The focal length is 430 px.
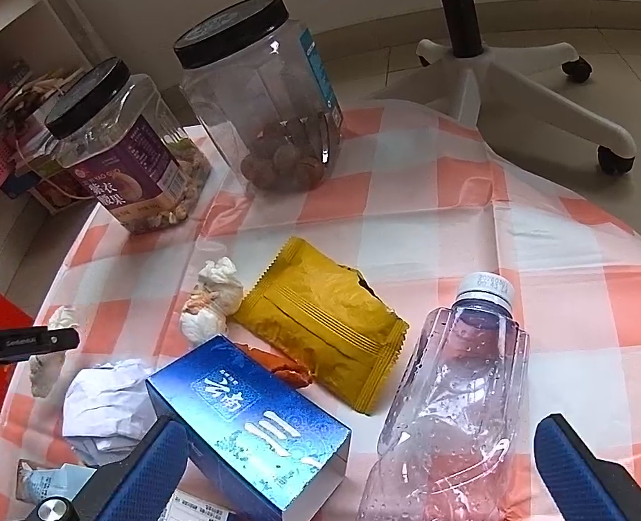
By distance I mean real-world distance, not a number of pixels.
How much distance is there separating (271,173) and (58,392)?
292mm

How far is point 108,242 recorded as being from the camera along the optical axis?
1.505 ft

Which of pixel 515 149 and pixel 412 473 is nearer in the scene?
pixel 412 473

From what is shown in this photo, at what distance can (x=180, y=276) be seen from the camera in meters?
0.364

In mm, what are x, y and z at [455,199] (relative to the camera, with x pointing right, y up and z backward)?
(96, 46, -296)

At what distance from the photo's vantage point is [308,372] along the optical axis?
22.8 centimetres

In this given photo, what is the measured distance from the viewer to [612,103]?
2.186ft

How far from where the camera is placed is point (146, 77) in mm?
363

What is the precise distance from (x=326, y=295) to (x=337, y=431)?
0.292ft

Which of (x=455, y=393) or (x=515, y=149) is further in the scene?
(x=515, y=149)

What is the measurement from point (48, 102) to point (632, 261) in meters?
1.328

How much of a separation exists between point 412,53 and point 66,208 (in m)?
1.192

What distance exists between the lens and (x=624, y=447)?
0.525 ft

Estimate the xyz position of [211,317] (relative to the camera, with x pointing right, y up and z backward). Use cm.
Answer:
(-7.5, -3.8, -28.3)

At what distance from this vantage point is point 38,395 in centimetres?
31.9

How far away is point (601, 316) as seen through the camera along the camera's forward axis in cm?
20.7
